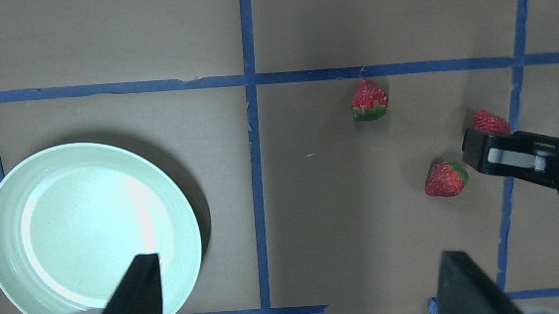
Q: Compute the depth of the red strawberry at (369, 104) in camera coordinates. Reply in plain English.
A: I'd say 38.6 cm.
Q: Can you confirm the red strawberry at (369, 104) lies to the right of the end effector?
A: yes
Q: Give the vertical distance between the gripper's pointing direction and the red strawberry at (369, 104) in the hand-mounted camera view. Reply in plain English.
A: Roughly 3.1 cm up.
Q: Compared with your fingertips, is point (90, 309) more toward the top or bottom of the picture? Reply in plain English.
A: Point (90, 309) is closer to the bottom edge than the fingertips.
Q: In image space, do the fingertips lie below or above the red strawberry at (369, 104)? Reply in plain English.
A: The fingertips appear below the red strawberry at (369, 104) in the picture.
